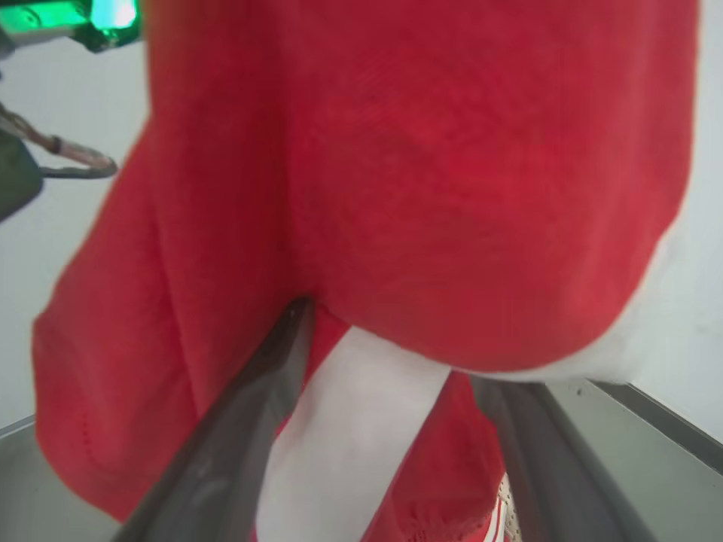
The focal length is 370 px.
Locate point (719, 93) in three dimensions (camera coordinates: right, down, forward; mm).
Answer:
(382, -192, 357)

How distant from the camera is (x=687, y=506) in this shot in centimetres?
43.6

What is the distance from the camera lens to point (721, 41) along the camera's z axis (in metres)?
0.34

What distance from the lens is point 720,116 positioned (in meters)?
0.36

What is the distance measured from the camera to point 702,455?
1.566 feet

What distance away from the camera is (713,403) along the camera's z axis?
0.45 meters

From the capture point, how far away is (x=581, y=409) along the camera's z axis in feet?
1.99

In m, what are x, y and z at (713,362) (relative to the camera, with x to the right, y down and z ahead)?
(0.481, 0.123, 0.439)

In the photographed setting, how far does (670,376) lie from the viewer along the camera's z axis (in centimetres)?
50.4

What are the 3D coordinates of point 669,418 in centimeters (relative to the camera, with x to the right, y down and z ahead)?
(49.1, 23.4, 51.7)

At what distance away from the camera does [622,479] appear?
491mm

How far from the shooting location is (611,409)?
1.945ft

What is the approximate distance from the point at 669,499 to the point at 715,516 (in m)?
0.06
